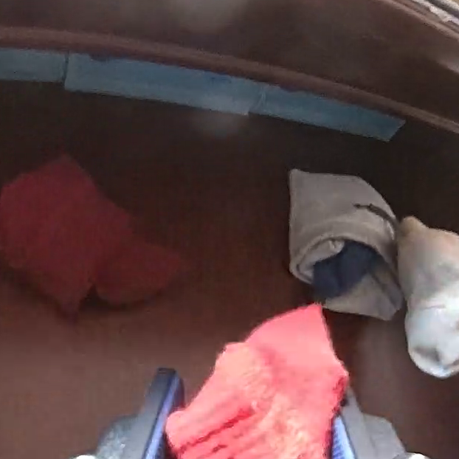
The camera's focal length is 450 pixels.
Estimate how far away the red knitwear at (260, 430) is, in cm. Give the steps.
True size ≈ 3.7 cm
Edges: (166, 424), (329, 436)
Apparent size = sqrt((329 - 166)^2 + (436 - 424)^2) = 163 px
Distance = focal length * true size / apparent size = 450 * 3.7 / 163 = 10.2 cm
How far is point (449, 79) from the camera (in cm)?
16.0
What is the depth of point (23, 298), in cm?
18.5
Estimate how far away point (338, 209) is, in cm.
25.9
